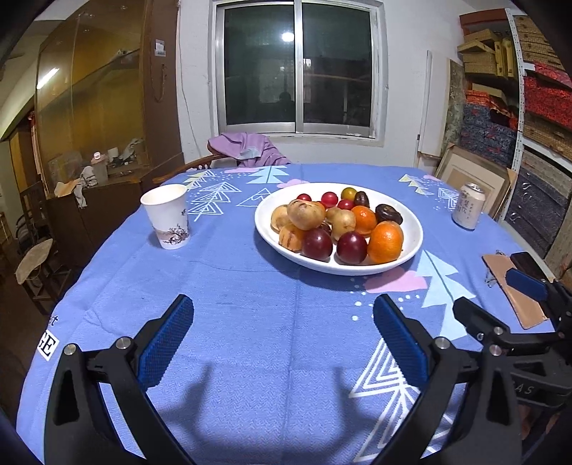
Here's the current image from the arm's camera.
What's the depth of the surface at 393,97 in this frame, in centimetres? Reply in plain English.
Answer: The surface at 393,97 is at a depth of 112.6 centimetres.
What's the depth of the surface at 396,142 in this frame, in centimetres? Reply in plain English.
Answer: The surface at 396,142 is at a depth of 130.0 centimetres.
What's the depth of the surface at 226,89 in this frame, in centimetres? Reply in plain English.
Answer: The surface at 226,89 is at a depth of 125.8 centimetres.
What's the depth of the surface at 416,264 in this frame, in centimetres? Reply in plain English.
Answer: The surface at 416,264 is at a depth of 27.0 centimetres.
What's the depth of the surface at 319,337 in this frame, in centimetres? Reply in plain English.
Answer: The surface at 319,337 is at a depth of 19.1 centimetres.
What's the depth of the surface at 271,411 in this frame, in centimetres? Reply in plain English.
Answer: The surface at 271,411 is at a depth of 13.0 centimetres.
